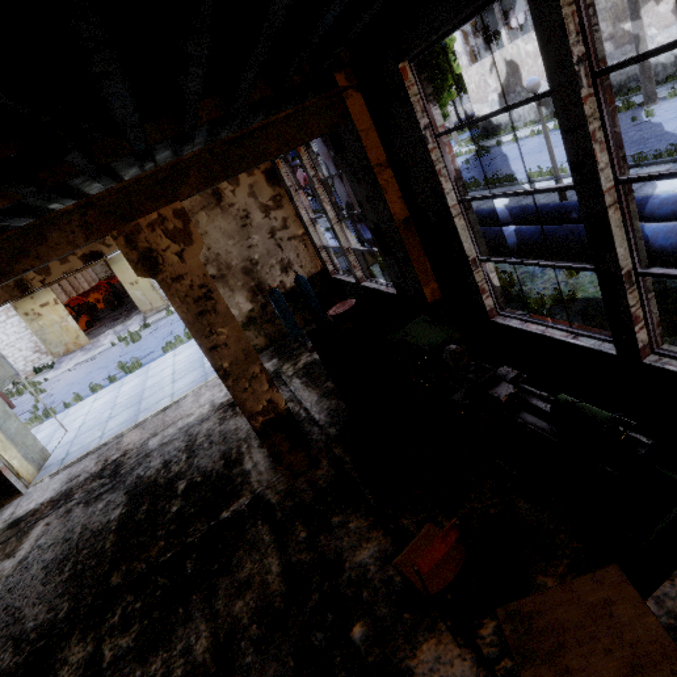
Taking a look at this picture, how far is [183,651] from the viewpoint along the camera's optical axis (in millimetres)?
4561

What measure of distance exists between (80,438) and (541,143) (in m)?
23.4

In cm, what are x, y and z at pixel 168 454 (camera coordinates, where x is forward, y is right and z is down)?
(865, -335, 225)

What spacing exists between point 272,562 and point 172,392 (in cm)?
826

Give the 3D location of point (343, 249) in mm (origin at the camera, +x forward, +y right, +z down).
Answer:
(9091, 115, -1981)

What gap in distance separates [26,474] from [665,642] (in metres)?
12.5

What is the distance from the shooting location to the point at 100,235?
4684mm

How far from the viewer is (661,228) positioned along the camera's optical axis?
5.01 m

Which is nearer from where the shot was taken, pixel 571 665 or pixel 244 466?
pixel 571 665

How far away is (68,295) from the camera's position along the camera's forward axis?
57264mm

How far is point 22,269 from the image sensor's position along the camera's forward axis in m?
4.53

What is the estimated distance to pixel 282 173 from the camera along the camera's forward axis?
33.0 ft

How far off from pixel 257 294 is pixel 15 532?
6.85 m

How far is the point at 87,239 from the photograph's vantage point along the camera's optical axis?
183 inches

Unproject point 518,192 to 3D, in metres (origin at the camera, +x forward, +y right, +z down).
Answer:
(3.88, 1.74, -1.42)

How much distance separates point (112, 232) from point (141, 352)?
15809 millimetres

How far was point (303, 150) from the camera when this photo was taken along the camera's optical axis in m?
8.21

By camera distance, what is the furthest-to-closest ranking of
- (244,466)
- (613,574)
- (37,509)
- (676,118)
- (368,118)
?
(676,118) > (37,509) > (244,466) > (368,118) > (613,574)

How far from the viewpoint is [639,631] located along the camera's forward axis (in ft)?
7.45

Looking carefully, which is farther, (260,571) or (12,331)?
(12,331)

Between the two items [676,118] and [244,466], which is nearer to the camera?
[244,466]

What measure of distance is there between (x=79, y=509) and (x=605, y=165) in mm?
9776

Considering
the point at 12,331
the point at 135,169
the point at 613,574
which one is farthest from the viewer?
the point at 12,331
